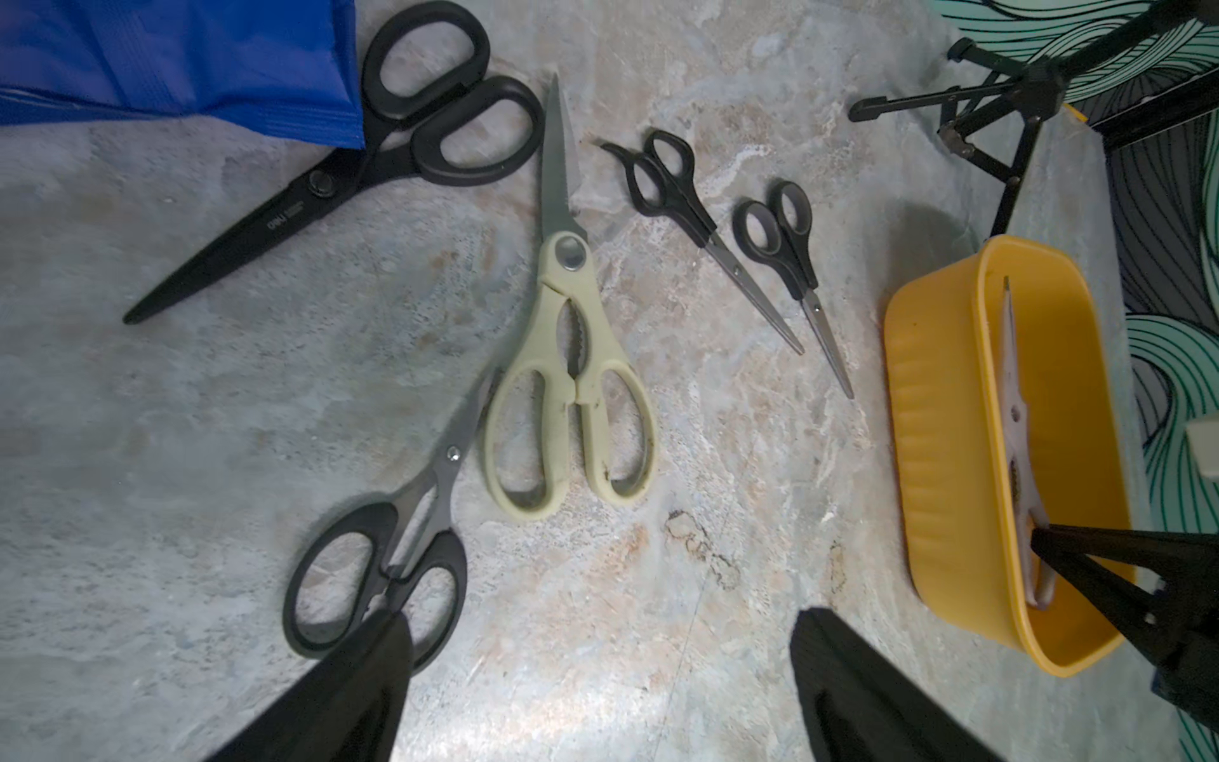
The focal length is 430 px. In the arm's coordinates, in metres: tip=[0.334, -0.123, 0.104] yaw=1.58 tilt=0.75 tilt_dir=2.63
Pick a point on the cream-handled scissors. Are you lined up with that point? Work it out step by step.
Cream-handled scissors: pixel (566, 395)
Going straight down, the gripper lands at: (508, 551)
Error right in the image ≈ 0.021 m
Error up in the image ≈ 0.062 m
Image right, in the arm's axes = (cos(yaw), sin(yaw)) = (cos(1.58), sin(1.58)) = (-0.009, 1.000)
Image up, in the arm's axes = (-sin(yaw), cos(yaw)) = (-1.000, -0.009)
Move = error right × image right + error up × image up = 0.021 × (-0.009, 1.000) + 0.062 × (-1.000, -0.009) = (-0.062, 0.020) m
Goal = tip + move = (0.334, -0.123) + (-0.062, 0.020) = (0.272, -0.103) m
Length of the move = √((-0.062)² + 0.020²) = 0.065 m
Lined up (within 0.02 m)? 0.065 ≥ 0.02, so no
